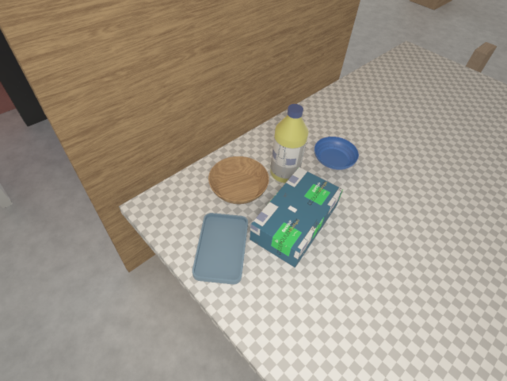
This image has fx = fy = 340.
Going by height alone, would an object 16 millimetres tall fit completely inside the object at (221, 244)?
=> No
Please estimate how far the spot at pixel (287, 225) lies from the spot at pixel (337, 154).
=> 290 millimetres
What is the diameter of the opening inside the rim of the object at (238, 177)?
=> 126 millimetres
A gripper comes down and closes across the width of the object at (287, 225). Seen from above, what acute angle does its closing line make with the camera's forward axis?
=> 56 degrees
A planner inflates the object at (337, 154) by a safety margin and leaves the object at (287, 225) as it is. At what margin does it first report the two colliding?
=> 71 millimetres
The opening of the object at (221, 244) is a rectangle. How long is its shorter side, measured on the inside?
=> 83 millimetres
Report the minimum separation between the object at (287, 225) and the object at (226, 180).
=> 31 millimetres
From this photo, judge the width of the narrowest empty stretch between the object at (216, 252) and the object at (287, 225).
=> 7 millimetres
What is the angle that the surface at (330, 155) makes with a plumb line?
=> 90 degrees
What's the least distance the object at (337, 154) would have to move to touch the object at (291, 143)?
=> 43 millimetres
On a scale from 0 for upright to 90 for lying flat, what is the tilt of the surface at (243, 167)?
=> 37 degrees
